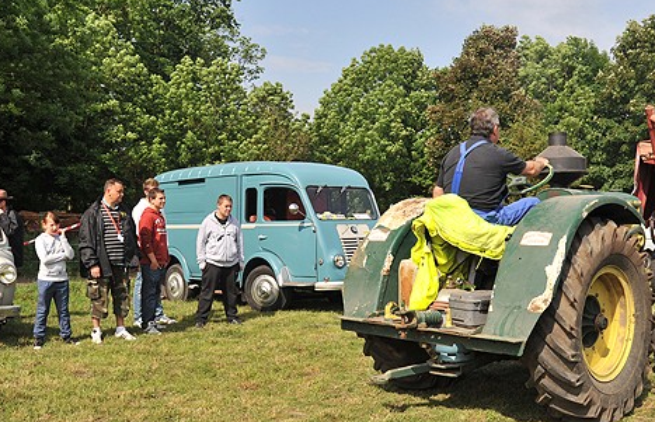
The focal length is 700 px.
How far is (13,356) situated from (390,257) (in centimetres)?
435

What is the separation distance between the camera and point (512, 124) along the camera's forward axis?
34503mm

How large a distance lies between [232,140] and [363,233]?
21.7 meters

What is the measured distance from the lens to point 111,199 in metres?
8.34

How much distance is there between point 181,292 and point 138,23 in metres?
26.2

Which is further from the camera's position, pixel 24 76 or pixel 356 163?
pixel 356 163

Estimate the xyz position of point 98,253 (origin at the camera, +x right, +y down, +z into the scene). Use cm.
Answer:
(-260, 48, 813)

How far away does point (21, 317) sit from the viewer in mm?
10355

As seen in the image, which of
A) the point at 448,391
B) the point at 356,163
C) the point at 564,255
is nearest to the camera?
the point at 564,255

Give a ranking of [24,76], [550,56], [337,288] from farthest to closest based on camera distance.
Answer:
[550,56] > [24,76] > [337,288]

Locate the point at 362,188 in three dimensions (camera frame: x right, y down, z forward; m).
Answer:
(0.61, -0.39, 12.16)

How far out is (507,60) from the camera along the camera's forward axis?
36.3 meters

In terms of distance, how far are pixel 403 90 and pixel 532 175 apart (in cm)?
3281

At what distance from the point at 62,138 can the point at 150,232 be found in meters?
23.8

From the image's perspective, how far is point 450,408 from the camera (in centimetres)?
521

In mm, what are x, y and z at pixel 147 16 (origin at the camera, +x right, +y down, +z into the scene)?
(-9210, -10028, 36631)

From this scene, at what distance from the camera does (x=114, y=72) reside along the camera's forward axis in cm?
3045

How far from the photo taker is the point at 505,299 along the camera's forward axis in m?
4.54

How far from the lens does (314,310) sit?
36.4 feet

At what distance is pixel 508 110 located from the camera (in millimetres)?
35163

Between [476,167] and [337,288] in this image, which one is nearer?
[476,167]

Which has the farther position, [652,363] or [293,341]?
[293,341]

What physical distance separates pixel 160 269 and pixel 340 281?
2.84 meters
